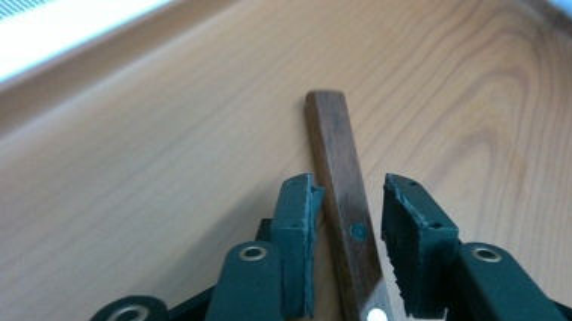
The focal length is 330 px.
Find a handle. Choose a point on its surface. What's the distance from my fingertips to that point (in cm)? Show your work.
Where the fingertips would meet: pixel (349, 199), depth ≈ 11.2 cm
Handle: pixel (340, 151), depth ≈ 10.3 cm
Ahead = object depth − fingertip depth = 10.3 − 11.2 = -0.9 cm
Right of the fingertips ≈ -0.4 cm
Down from the fingertips ≈ -1.6 cm
Distance = √(ahead² + right² + down²) = √((-0.9)² + (-0.4)² + (-1.6)²) = 1.9 cm
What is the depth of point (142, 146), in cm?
10.7
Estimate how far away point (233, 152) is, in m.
0.117
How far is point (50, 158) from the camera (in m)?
0.096
